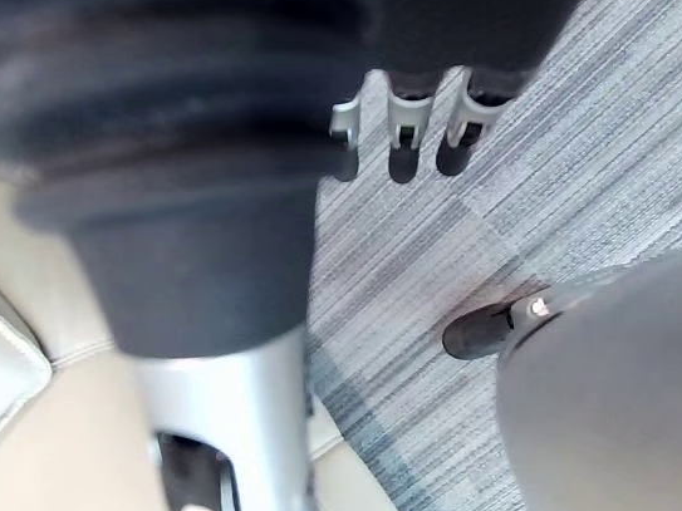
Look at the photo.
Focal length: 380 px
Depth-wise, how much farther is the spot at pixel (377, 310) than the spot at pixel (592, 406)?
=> About 481 millimetres.
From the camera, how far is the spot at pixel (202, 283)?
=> About 52 millimetres.
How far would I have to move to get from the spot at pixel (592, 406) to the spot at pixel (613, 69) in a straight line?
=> About 596 millimetres.
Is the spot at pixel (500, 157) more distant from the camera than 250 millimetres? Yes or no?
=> Yes.
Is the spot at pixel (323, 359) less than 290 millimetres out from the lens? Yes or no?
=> No.
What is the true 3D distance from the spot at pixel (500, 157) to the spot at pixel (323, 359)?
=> About 430 millimetres.
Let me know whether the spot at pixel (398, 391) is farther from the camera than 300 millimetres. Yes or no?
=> Yes.
